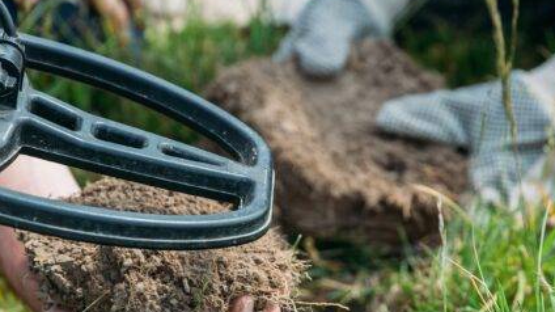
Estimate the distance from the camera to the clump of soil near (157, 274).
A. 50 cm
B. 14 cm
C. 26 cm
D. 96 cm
D

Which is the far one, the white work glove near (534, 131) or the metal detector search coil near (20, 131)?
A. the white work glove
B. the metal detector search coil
A

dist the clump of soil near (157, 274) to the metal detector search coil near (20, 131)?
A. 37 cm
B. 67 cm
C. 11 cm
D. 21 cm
C

